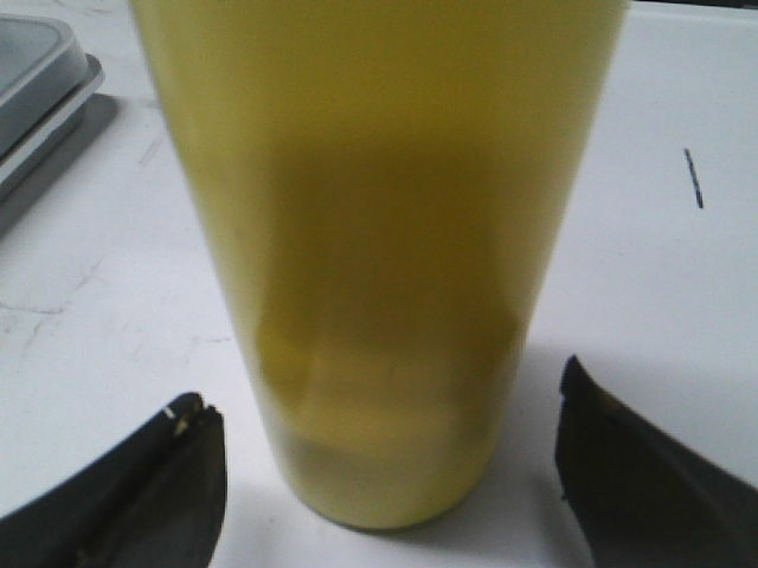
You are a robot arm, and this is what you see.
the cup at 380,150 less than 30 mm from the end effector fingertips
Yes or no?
no
